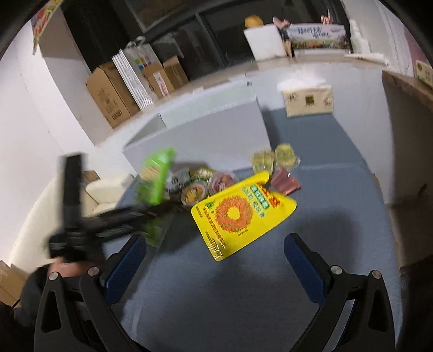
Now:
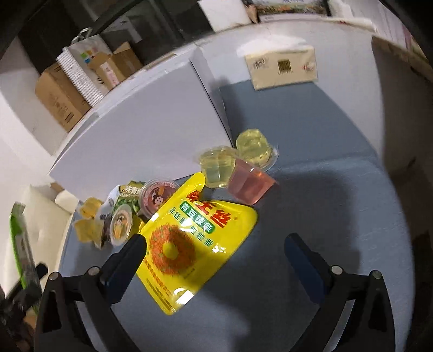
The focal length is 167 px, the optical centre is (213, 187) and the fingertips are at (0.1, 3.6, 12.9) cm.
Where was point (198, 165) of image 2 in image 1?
[248, 162]
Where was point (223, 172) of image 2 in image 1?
[266, 167]
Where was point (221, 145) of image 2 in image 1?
[265, 149]
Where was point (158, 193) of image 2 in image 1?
[222, 180]
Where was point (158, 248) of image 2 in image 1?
[224, 210]
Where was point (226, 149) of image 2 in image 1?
[268, 152]
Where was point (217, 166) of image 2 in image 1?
[263, 163]
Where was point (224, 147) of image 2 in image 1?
[267, 151]
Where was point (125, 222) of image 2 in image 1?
[201, 191]
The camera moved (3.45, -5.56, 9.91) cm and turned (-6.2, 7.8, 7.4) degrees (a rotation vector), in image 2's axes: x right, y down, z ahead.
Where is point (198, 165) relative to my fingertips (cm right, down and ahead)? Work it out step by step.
In image 1: (248, 162)
Lens distortion: small
With the camera's turn undone = (248, 162) rotated by (6.2, -7.8, -7.4) degrees = (221, 141)
Disparity in y = 141 - 165 = -24 px
Pixels from centre = 141 - 187 = -46 px
Depth = (focal length * move down - pixels from centre * move ahead) / disparity = (167 * (-5.56) - (-46) * 9.91) / (-24) = (-928.52 - (-455.86)) / (-24) = -472.66 / (-24) = 19.7 cm
Right of the camera = (x - centre x) * depth / focal length = (198 - 213) * 19.7 / 167 = -1.8 cm
Down from the camera = (y - centre y) * depth / focal length = (165 - 187) * 19.7 / 167 = -2.6 cm
From the fingertips = (right, down, depth) - fingertips = (-1.8, -2.6, 19.7) - (0.1, 3.6, 12.9) = (-1.9, -6.2, 6.8) cm
If I closed now, would that point be between the fingertips? no
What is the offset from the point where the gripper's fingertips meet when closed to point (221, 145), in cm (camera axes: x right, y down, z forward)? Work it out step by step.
In image 1: (265, 149)
Lens distortion: too large to triangulate
Depth: about 16.9 cm
Right of the camera = (x - centre x) * depth / focal length = (221 - 213) * 16.9 / 167 = 0.8 cm
Down from the camera = (y - centre y) * depth / focal length = (145 - 187) * 16.9 / 167 = -4.3 cm
From the fingertips = (right, down, depth) - fingertips = (0.8, -4.3, 16.9) - (0.1, 3.6, 12.9) = (0.7, -7.9, 4.0) cm
If I closed now, would that point be between the fingertips? no
